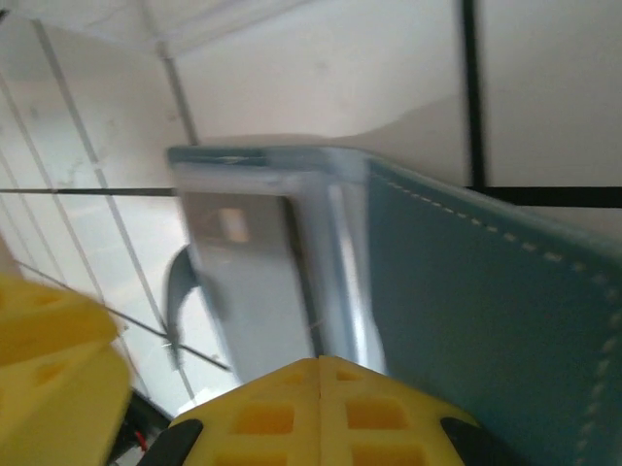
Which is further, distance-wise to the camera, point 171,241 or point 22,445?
point 171,241

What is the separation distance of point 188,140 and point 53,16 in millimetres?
96

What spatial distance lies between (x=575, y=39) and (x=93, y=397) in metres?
0.12

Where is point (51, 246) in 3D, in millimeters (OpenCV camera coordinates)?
(-241, 8, 352)

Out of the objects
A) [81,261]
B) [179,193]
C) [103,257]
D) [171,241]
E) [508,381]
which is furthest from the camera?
[81,261]

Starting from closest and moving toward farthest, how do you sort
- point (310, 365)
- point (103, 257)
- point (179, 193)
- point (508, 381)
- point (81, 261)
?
point (508, 381), point (310, 365), point (179, 193), point (103, 257), point (81, 261)

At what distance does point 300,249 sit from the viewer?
0.11 m

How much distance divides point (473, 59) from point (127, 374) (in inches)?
4.17

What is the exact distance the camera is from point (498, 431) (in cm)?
6.5

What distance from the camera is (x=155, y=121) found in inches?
5.95

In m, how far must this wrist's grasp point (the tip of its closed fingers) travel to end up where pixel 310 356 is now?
0.03

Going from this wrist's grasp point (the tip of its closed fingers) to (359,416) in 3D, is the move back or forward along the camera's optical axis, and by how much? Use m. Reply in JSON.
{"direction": "back", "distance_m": 0.022}

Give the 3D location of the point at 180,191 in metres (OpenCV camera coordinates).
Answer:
(-0.046, -0.016, 0.135)

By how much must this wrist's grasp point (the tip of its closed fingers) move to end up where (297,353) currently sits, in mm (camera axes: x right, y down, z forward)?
(-6, 5, 37)

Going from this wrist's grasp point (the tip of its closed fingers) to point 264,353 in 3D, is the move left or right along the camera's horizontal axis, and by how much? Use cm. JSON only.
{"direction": "left", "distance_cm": 1.9}

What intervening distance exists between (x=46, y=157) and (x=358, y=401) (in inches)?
10.92

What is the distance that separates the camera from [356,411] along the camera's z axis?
70 mm

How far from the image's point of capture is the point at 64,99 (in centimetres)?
19.8

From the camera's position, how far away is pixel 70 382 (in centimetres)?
8.1

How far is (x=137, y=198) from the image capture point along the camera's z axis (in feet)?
0.63

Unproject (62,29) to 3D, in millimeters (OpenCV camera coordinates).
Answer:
(-110, -92, 169)

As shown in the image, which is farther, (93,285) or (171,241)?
(93,285)

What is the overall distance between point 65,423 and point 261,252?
0.06 m

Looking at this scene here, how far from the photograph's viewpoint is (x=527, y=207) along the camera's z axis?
2.99 inches

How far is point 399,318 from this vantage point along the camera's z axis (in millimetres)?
87

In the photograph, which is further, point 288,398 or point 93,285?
point 93,285
